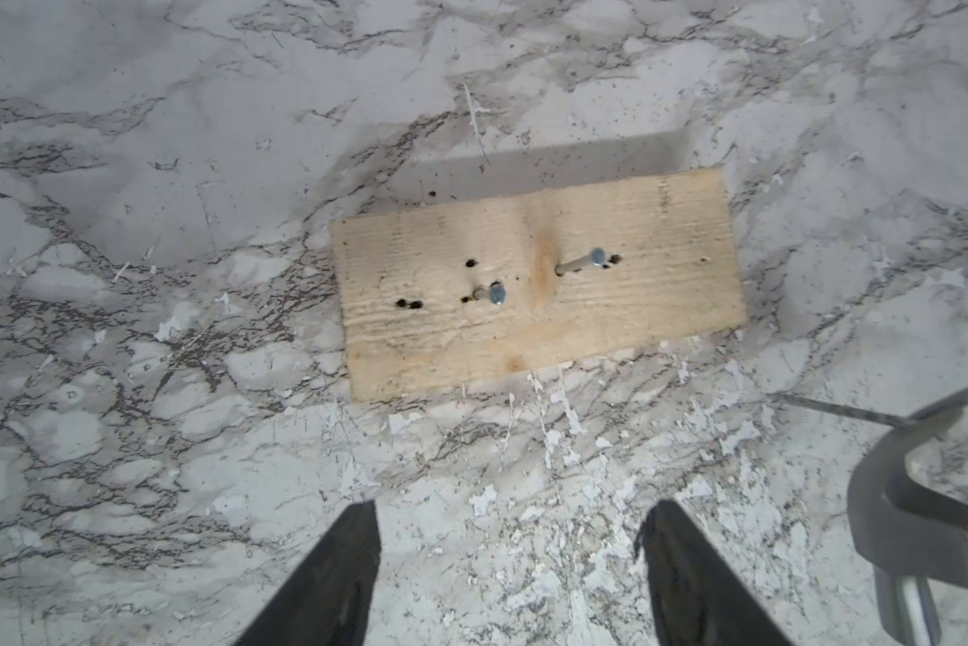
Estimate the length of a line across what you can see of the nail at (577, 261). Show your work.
Actual size ~ 2.6 cm
Opposite edges: (555, 266), (605, 255)
Size in pixels = sqrt((605 - 555)**2 + (266 - 255)**2) = 51 px
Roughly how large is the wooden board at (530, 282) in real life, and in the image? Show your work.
Actual size ~ 19.7 cm
Opposite edges: (343, 312), (734, 250)
Size in pixels = sqrt((734 - 343)**2 + (312 - 250)**2) = 396 px
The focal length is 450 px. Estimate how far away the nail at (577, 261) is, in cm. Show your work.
Depth = focal length * actual size / size in pixels = 450 * 2.6 / 51 = 22.9 cm
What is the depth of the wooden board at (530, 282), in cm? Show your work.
Depth = focal length * actual size / size in pixels = 450 * 19.7 / 396 = 22.4 cm
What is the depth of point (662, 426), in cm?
26.5
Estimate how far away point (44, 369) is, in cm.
21.7
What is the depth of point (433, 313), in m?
0.211
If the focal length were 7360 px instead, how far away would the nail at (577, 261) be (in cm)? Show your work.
Depth = focal length * actual size / size in pixels = 7360 * 2.6 / 51 = 375.2 cm
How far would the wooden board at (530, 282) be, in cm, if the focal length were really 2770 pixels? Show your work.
Depth = focal length * actual size / size in pixels = 2770 * 19.7 / 396 = 137.8 cm
